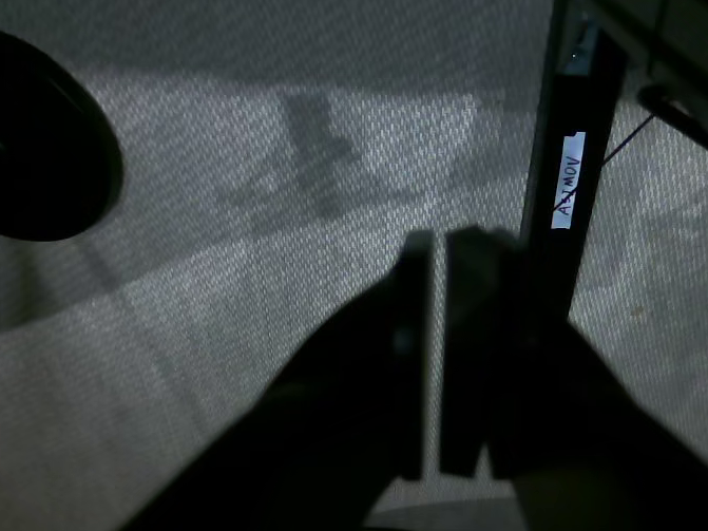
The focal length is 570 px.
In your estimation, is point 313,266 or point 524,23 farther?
point 313,266

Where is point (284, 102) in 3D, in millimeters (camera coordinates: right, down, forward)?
(-65, -163, 619)

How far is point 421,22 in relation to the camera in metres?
0.552

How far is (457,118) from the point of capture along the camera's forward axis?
58.9 centimetres

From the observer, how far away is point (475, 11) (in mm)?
537

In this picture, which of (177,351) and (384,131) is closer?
(384,131)

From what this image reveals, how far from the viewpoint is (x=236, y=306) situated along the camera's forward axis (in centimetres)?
76.7

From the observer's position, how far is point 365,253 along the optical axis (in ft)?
2.282

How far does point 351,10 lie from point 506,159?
0.677ft

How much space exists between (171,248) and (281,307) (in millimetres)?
143

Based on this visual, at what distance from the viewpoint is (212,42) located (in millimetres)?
601

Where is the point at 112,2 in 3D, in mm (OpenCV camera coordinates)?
(-216, -240, 599)

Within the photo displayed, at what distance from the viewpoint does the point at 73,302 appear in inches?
31.52

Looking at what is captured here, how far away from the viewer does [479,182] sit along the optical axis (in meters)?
0.618

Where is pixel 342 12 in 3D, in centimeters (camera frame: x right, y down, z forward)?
(-0.7, -23.3, 56.2)

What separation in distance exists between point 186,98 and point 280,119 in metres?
0.094

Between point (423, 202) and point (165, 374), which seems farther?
point (165, 374)

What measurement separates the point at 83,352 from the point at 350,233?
423 millimetres

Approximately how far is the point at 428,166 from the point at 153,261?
357mm

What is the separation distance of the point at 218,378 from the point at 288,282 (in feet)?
0.671

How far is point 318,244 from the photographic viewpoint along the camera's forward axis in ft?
2.296
